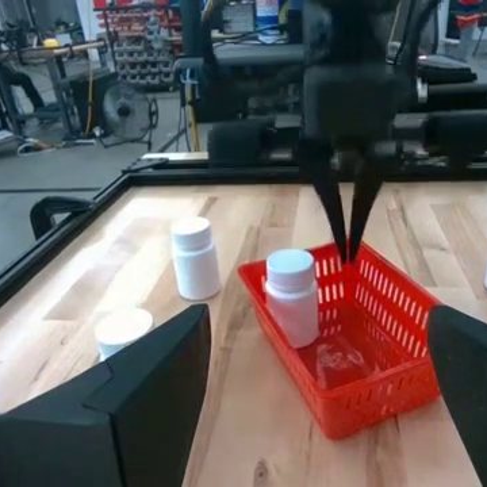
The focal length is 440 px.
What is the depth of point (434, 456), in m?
0.260
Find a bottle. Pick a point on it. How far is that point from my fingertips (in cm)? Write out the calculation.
Where the fingertips would meet: at (322, 324), depth ≈ 11.0 cm
Bottle: at (291, 275), depth ≈ 31.3 cm
Forward = object depth − fingertip depth = 31.3 − 11.0 = 20.3 cm
Right of the fingertips ≈ -0.3 cm
Down from the fingertips ≈ 0.1 cm
Total distance = √(forward² + right² + down²) = √(20.3² + (-0.3)² + 0.1²) = 20.3 cm
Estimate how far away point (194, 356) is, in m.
0.090
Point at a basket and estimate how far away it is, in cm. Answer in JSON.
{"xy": [348, 386], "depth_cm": 23.8}
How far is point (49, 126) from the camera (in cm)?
407.1
